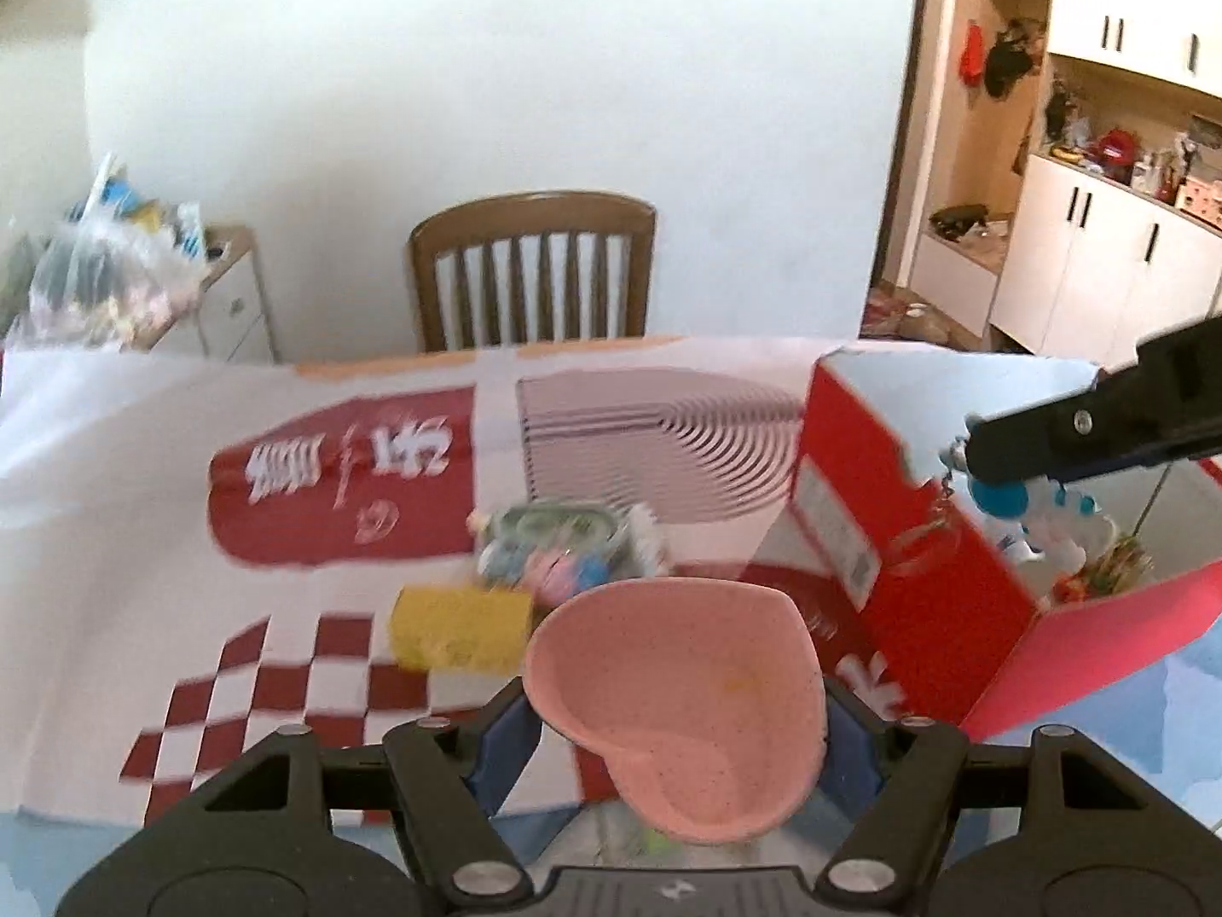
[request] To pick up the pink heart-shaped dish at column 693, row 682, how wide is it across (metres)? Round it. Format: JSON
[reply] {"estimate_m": 0.06}
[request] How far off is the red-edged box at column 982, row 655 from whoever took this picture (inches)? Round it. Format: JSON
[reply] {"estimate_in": 10}
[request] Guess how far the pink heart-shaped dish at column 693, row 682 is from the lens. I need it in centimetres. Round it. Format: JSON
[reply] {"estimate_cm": 14}
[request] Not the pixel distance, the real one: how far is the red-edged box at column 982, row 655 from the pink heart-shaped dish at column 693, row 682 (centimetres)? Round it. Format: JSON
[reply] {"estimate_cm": 16}
